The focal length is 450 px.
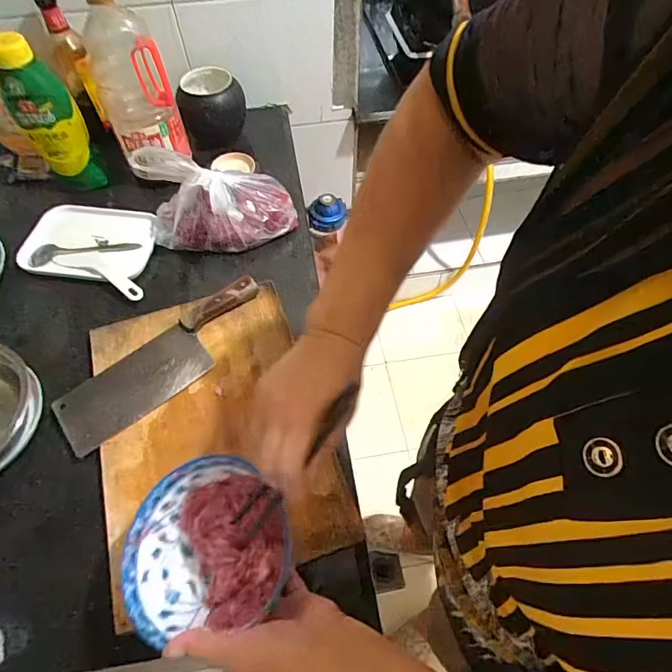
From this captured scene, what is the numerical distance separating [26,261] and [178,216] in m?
0.24

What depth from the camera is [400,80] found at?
3.333 feet

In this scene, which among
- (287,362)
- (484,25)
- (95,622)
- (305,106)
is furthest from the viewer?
(305,106)

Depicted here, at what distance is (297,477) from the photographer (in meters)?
0.32

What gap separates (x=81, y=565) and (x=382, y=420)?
0.98 metres

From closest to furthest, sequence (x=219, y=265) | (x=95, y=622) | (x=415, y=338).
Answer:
1. (x=95, y=622)
2. (x=219, y=265)
3. (x=415, y=338)

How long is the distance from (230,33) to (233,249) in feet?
1.49

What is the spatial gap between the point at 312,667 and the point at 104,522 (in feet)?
0.98

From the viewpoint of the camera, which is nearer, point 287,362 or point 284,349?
point 287,362

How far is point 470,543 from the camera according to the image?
30.2 centimetres

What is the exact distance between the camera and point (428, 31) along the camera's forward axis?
1.12 metres

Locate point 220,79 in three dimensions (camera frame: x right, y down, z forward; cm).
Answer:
(-21.6, -48.0, 84.4)

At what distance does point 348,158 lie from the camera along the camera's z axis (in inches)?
41.83

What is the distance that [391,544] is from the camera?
1144mm

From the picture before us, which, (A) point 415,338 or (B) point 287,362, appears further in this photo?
(A) point 415,338

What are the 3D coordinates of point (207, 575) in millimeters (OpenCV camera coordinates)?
(-119, 221, 417)

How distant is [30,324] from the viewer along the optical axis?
662 millimetres

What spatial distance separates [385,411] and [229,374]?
863mm

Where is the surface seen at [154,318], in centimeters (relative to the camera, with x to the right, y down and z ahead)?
(-25.4, -2.4, 63.3)

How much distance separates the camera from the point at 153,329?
62.3 cm

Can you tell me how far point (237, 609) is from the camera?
373 millimetres

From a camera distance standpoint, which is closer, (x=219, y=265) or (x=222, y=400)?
(x=222, y=400)

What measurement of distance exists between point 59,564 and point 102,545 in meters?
0.05
